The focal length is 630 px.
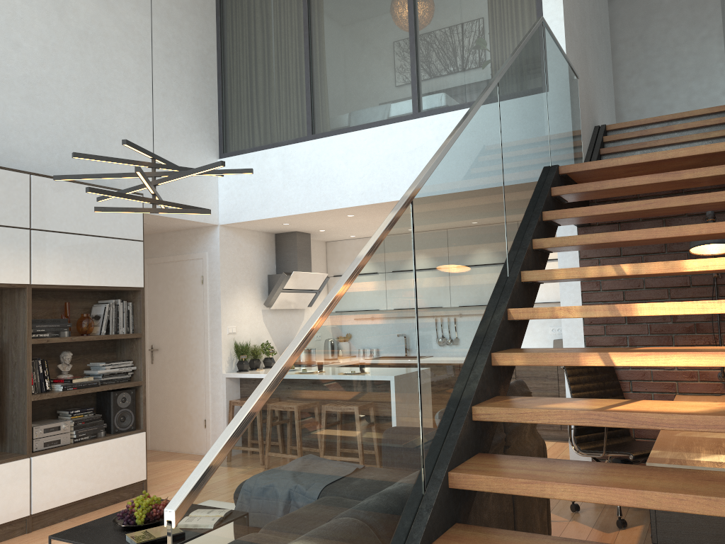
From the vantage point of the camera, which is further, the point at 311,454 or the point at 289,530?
the point at 311,454

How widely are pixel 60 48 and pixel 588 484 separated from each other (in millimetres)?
5132

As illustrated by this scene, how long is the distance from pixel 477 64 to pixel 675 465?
12.5 feet

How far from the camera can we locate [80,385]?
185 inches

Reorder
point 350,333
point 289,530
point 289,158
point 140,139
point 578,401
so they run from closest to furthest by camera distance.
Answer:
point 289,530 < point 350,333 < point 578,401 < point 140,139 < point 289,158

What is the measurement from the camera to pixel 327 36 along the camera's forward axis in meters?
6.09

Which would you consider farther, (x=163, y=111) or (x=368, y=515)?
(x=163, y=111)

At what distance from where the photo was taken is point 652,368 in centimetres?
452

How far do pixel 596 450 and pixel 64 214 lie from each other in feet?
13.5

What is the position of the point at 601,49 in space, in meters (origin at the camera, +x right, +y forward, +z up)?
(2.57, 6.76, 2.40)

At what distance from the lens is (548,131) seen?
3.90 meters

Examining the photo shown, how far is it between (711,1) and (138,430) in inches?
333

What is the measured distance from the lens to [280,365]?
4.49 ft

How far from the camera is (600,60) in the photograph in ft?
21.8

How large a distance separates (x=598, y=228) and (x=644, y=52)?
4965mm

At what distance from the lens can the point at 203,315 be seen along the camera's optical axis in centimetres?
666

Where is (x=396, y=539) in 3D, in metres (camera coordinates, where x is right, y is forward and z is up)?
(0.10, 1.79, -0.76)

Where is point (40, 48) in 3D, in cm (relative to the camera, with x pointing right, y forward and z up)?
(-254, 495, 176)

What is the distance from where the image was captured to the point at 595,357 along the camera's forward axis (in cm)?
230

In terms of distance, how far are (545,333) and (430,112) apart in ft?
10.3

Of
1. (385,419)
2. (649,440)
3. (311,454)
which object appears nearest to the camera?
(311,454)

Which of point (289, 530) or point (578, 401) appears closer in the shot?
point (289, 530)

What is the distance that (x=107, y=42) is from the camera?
18.1 feet
